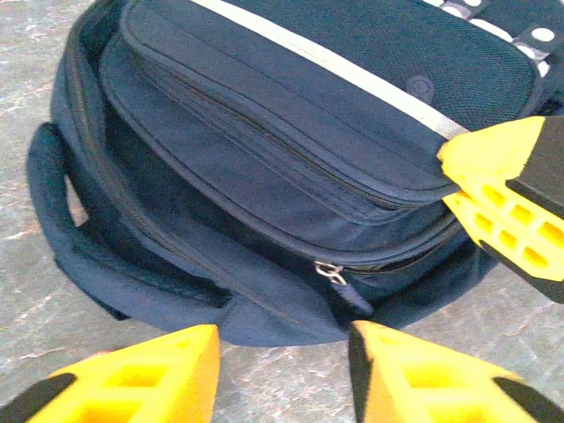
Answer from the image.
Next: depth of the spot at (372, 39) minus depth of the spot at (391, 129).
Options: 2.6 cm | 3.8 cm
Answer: 2.6 cm
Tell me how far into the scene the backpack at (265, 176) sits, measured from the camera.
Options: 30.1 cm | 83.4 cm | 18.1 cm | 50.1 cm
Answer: 18.1 cm
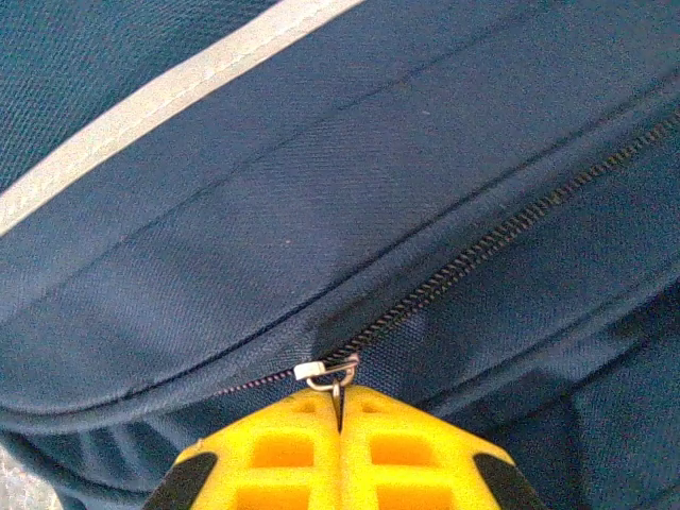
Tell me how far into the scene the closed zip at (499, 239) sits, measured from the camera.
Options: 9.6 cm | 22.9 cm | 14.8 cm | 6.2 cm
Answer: 9.6 cm
